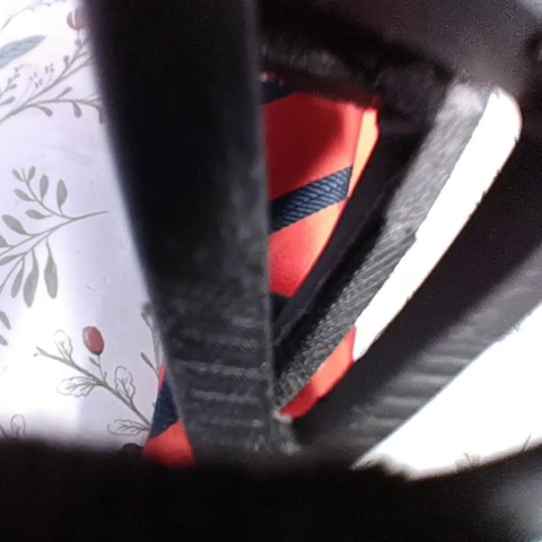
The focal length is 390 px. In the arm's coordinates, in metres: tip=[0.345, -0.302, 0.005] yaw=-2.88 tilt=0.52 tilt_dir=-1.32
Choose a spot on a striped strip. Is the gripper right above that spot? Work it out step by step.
Striped strip: pixel (324, 192)
Spot straight below the gripper: (218, 456)
Gap right in the picture: about 0.026 m
Gap up in the picture: about 0.070 m
Picture right, in the arm's axes = (cos(yaw), sin(yaw)) = (cos(-2.88), sin(-2.88)) = (-0.966, -0.259)
Picture up, in the arm's axes = (-sin(yaw), cos(yaw)) = (0.259, -0.966)
Move = gap right * picture right + gap up * picture up = 0.026 * (-0.966, -0.259) + 0.070 * (0.259, -0.966) = (-0.007, -0.074) m
Goal = tip + move = (0.345, -0.302) + (-0.007, -0.074) = (0.338, -0.376) m
Distance to move = sqrt((-0.007)^2 + (-0.074)^2) = 0.074 m
Lined up (within 0.02 m)? 0.074 >= 0.02, so no
